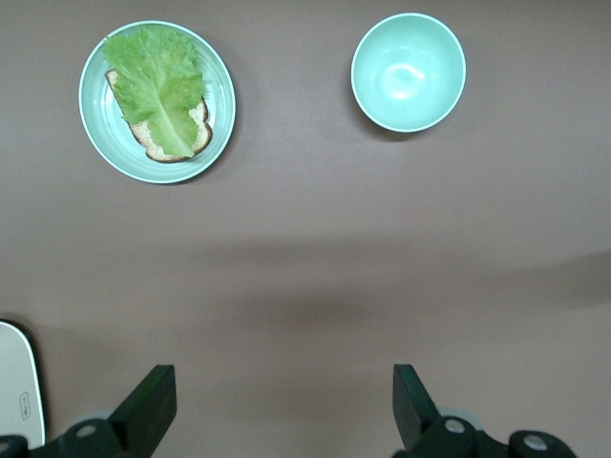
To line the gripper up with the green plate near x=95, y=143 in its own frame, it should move 26.6cm to the left and 15.0cm up.
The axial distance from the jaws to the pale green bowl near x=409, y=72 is 33.0cm.
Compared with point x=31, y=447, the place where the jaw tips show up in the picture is higher.
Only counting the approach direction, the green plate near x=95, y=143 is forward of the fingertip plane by 32.5cm.
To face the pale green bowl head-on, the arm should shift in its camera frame up.
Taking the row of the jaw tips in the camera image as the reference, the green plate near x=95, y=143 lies above it.
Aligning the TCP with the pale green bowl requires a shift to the right.
